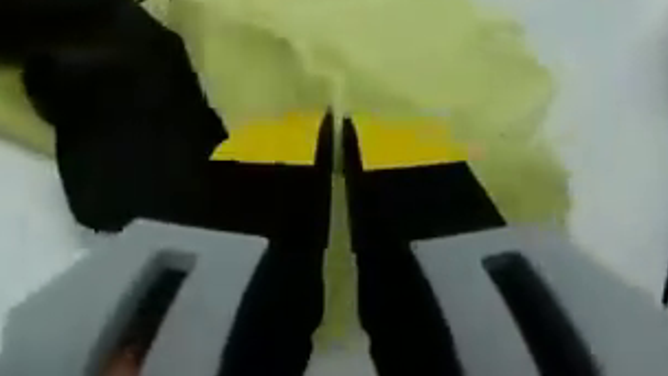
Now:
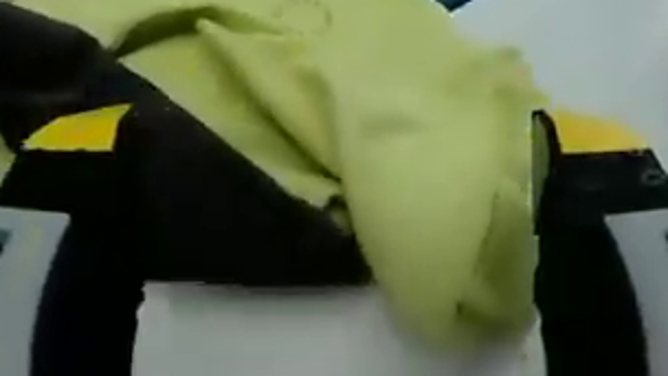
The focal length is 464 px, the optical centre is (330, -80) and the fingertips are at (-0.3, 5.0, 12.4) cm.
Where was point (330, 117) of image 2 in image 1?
[344, 82]
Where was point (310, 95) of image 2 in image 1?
[325, 57]
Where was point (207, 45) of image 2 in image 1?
out of view
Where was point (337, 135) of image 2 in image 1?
[353, 97]
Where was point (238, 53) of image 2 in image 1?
[255, 9]
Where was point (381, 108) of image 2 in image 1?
[395, 73]
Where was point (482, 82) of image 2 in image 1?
[487, 53]
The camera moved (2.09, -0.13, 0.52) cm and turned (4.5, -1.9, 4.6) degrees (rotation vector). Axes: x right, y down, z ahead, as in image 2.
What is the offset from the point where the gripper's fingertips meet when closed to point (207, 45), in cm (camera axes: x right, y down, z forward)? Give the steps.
Match in image 1: out of view, so can't triangulate
Depth by eye ≈ 21.1 cm
Right of the camera ≈ -5.9 cm
Down from the camera ≈ 6.0 cm
Offset = (right, down, depth) - fingertips = (-5.9, 6.0, 21.1) - (-0.3, 5.0, 12.4) = (-5.6, 1.0, 8.7) cm
Would closing now pinch that exact spot? no
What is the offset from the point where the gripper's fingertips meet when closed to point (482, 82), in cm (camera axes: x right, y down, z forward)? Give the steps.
Match in image 1: (487, 53)
Lens distortion: noticeable, but triangulation still works here
Corrected for the turn = (487, 53) rotated by (-4.5, 1.9, -4.6) degrees = (521, 81)
Shift in x = 521 - 482 = 39 px
Pixels from centre = 521 - 330 = 191 px
Depth = (focal length × move right - pixels from centre × move ahead) / shift = (464 × 2.09 - 191 × 0.52) / 39 = (969.76 - 99.32) / 39 = 870.44 / 39 = 22.3 cm
Right of the camera ≈ 7.9 cm
Down from the camera ≈ 8.5 cm
Offset = (right, down, depth) - fingertips = (7.9, 8.5, 22.3) - (-0.3, 5.0, 12.4) = (8.2, 3.5, 9.9) cm
Would closing now pinch that exact spot? no
